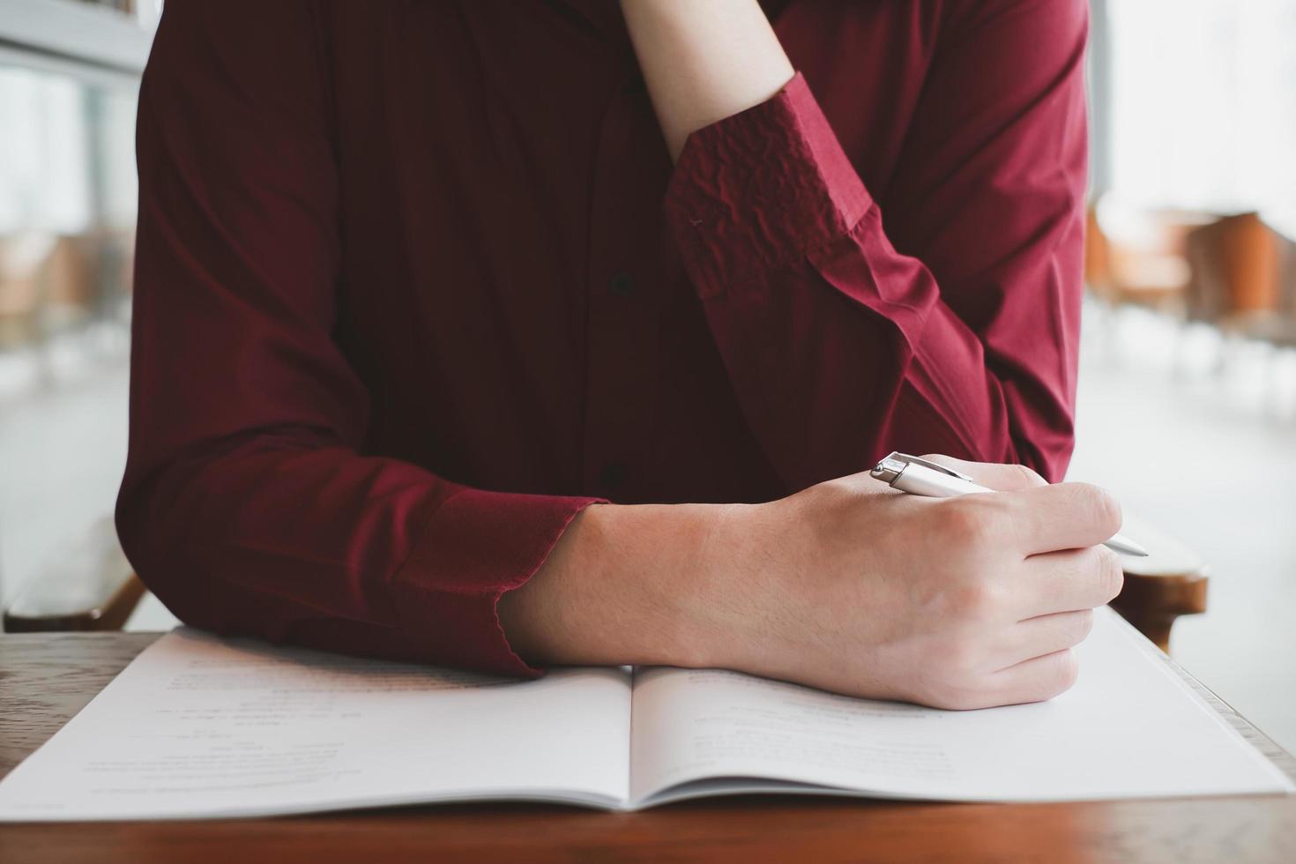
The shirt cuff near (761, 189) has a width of 6 cm.
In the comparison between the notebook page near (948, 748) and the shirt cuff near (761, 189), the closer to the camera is the notebook page.
